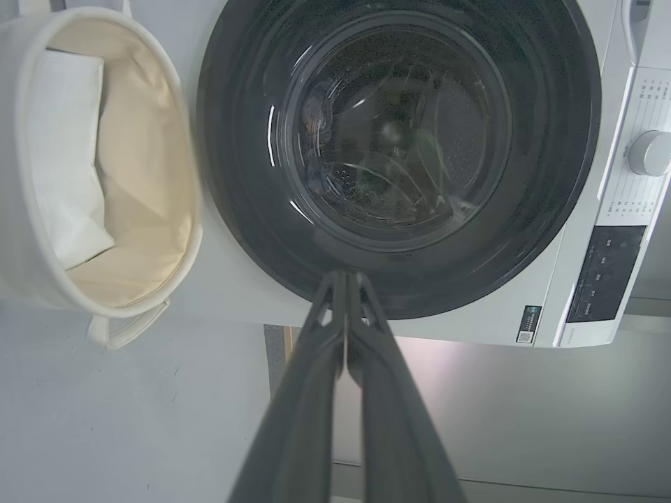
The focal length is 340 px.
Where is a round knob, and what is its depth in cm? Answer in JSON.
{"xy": [651, 153], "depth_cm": 41.5}
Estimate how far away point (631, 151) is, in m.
0.420
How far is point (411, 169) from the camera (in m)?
0.482
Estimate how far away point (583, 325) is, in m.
0.526
